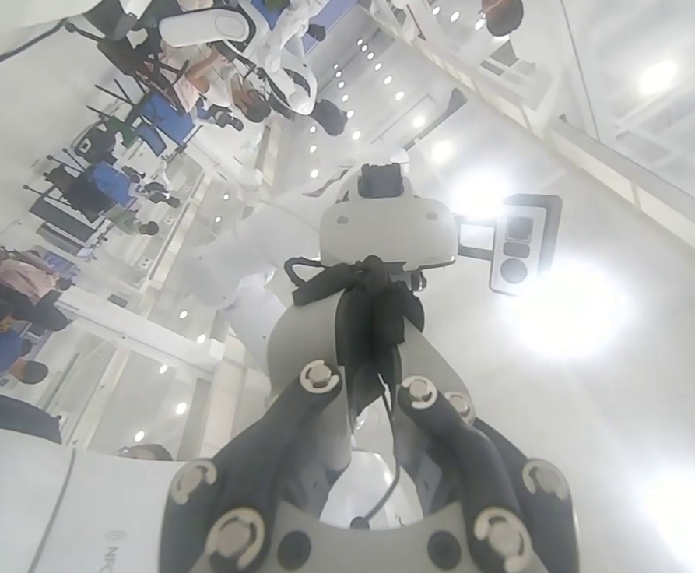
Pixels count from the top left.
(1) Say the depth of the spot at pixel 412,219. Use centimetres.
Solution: 14.6 centimetres
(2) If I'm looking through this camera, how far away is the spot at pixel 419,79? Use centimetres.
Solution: 655.2 centimetres
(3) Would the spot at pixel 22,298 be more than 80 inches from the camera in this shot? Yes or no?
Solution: Yes
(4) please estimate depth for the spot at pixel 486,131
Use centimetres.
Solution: 573.8 centimetres
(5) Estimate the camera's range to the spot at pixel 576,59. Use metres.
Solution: 4.753 metres
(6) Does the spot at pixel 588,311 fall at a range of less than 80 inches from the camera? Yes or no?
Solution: No
